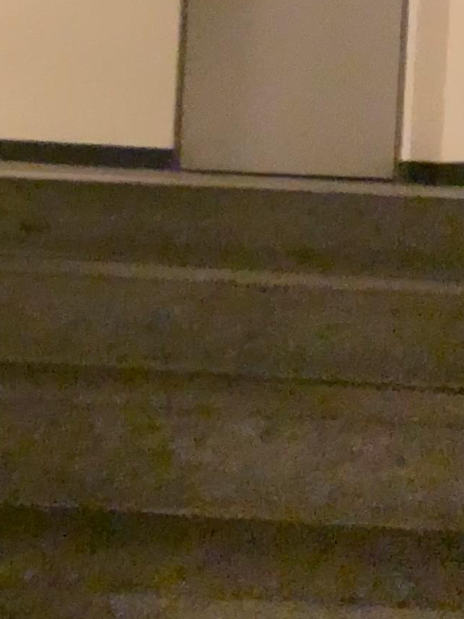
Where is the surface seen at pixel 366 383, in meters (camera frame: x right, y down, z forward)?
(0.22, 0.12, 1.97)

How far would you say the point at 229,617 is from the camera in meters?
1.51

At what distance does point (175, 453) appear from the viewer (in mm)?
1751

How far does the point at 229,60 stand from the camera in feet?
15.7

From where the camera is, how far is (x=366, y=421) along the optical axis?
1.81m

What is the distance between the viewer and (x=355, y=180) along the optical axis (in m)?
2.64

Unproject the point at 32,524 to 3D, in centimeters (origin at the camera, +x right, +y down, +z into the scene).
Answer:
(-28, 30, 165)

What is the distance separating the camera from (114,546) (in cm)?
158

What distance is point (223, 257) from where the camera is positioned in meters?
2.27

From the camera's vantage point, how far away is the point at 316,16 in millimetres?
4797

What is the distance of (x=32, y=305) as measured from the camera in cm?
209

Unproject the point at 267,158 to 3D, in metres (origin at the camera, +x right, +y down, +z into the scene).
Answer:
(0.15, -0.62, 4.84)
